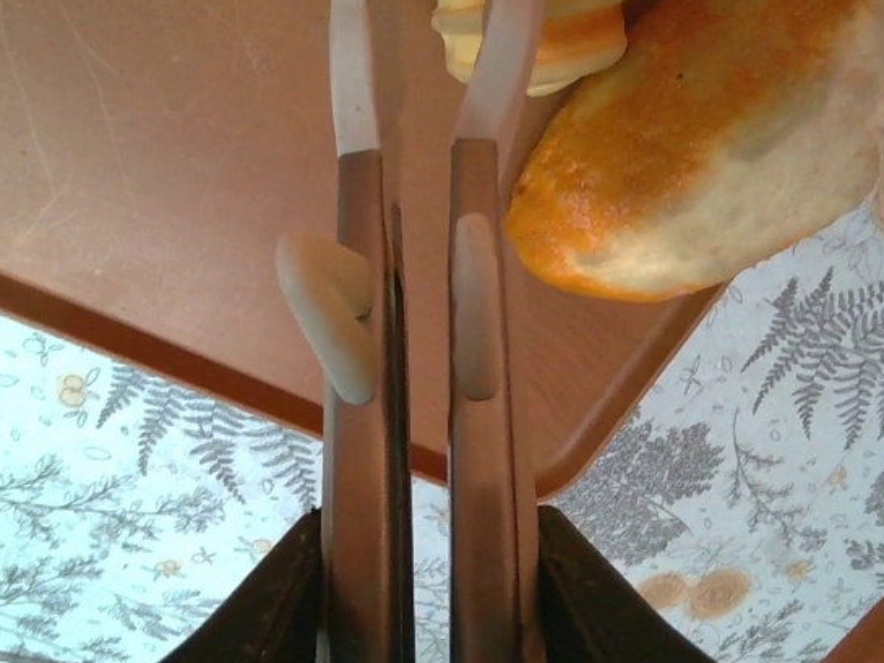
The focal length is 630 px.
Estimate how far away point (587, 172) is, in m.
0.199
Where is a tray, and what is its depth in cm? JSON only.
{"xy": [107, 128], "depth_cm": 20.1}
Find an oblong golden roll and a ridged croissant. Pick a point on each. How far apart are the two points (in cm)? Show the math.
Oblong golden roll: at (722, 114), depth ≈ 17.6 cm
Ridged croissant: at (592, 17), depth ≈ 18.8 cm
Offset in the image plane ≈ 4.7 cm
Depth offset = 18.8 - 17.6 = 1.2 cm
Distance = √(offset in the image plane² + depth offset²) = √(4.7² + 1.2²) = 4.9 cm
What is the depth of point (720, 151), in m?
0.178
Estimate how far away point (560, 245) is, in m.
0.213
